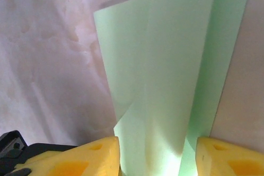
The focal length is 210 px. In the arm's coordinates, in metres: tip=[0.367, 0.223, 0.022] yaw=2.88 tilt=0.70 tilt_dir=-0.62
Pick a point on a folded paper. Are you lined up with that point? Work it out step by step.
Folded paper: at (184, 34)
Going straight down, the gripper lands at: (167, 140)
Offset right in the picture ≈ 0.007 m
Offset up in the picture ≈ 0.050 m
Picture right, in the arm's axes = (cos(yaw), sin(yaw)) = (cos(2.88), sin(2.88)) = (-0.966, 0.259)
Picture up, in the arm's axes = (-sin(yaw), cos(yaw)) = (-0.259, -0.966)
Move = offset right * picture right + offset up * picture up = 0.007 * (-0.966, 0.259) + 0.050 * (-0.259, -0.966) = (-0.020, -0.046) m
New position = tip + move = (0.367, 0.223) + (-0.020, -0.046) = (0.347, 0.177) m
Length of the move = sqrt((-0.020)^2 + (-0.046)^2) = 0.050 m
Lined up (within 0.02 m)? 0.050 >= 0.02, so no
